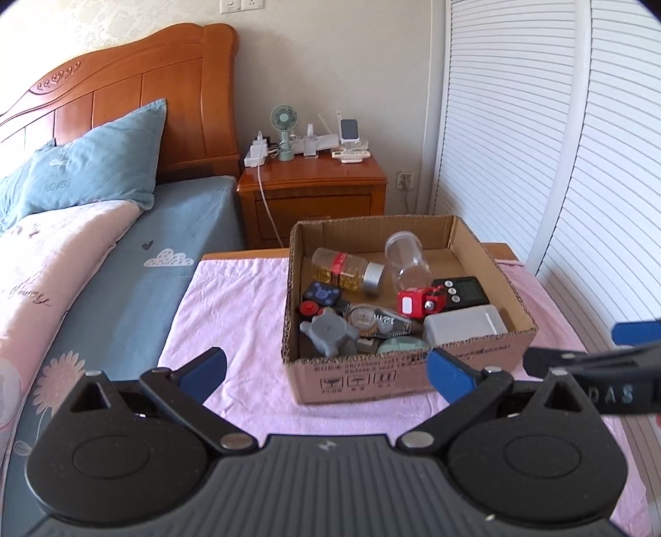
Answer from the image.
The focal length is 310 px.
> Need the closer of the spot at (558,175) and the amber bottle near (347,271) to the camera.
The amber bottle near (347,271)
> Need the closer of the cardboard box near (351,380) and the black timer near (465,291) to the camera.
The cardboard box
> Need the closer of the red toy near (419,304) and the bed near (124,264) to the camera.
The red toy
